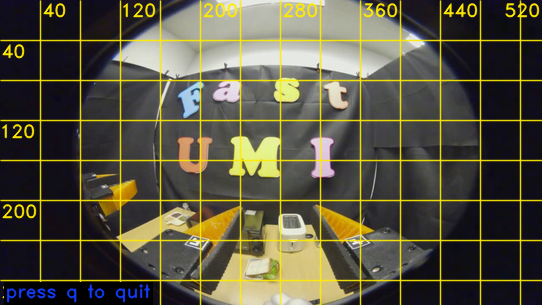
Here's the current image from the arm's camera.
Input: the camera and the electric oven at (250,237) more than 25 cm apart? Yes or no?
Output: yes
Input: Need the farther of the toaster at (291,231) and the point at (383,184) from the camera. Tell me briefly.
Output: Farther: the point at (383,184)
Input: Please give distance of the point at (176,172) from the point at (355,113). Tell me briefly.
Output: Straight line: 154.9 cm.
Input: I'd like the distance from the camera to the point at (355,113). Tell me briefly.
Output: The point at (355,113) sits about 88.8 cm away.
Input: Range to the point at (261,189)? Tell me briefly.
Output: Maybe 88.6 cm.
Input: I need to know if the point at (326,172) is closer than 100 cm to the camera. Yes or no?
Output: yes
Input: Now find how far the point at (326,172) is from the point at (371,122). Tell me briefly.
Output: Around 64.3 cm, point to point.
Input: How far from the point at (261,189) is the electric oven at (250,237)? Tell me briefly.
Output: Best guess: 46.1 cm.
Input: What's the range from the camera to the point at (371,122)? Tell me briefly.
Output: 88.2 cm, roughly.
